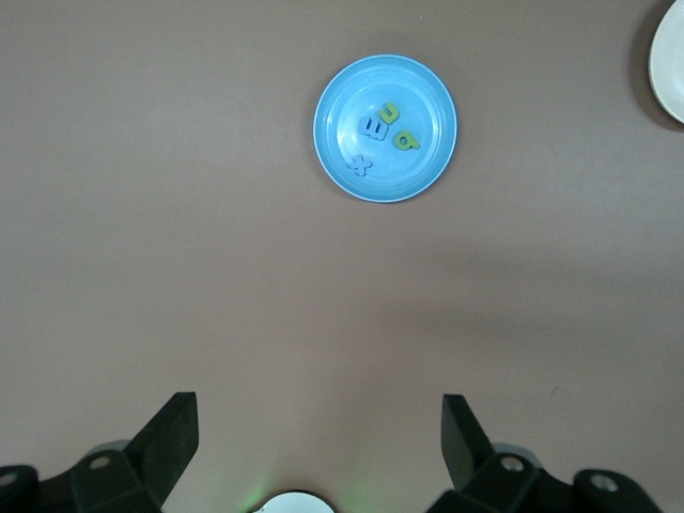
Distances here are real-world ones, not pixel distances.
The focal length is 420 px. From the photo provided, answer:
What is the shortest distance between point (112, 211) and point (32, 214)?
130 millimetres

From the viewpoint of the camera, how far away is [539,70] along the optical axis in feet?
1.896

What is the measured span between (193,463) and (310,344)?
0.303 metres

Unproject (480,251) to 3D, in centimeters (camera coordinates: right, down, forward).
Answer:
(20.5, -1.4, 62.7)

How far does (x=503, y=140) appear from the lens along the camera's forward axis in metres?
0.597

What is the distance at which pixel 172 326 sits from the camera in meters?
0.668

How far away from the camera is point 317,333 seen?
2.166ft

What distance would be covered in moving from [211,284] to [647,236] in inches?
26.33

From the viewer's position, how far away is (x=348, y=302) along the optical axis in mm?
649

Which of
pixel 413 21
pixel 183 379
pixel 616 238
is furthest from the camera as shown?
pixel 183 379

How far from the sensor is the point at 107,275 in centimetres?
65.6

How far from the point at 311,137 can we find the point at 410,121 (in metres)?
0.145

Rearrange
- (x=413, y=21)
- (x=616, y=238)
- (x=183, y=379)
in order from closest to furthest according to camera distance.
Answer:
(x=413, y=21), (x=616, y=238), (x=183, y=379)

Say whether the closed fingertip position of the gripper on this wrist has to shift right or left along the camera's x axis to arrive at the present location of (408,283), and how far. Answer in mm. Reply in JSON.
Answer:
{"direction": "right", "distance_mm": 108}

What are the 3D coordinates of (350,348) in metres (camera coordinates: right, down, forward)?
(0.007, 0.140, 0.663)

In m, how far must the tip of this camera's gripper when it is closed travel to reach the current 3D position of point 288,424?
0.574

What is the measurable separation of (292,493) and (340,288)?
37.1cm

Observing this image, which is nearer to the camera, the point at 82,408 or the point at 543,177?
the point at 543,177

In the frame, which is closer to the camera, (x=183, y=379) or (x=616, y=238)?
(x=616, y=238)

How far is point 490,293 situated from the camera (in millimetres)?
638

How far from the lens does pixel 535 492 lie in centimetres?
9.7

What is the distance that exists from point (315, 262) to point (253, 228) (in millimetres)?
108

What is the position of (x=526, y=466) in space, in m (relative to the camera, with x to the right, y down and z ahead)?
(0.045, 0.052, 0.103)

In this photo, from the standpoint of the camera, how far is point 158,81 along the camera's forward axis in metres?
0.600

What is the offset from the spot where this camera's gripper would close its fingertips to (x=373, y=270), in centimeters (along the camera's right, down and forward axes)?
(5.4, -4.7, 47.4)

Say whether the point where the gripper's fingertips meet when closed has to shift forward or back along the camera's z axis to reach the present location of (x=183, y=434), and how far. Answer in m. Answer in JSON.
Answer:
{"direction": "back", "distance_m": 0.026}

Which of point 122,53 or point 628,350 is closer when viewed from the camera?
point 122,53
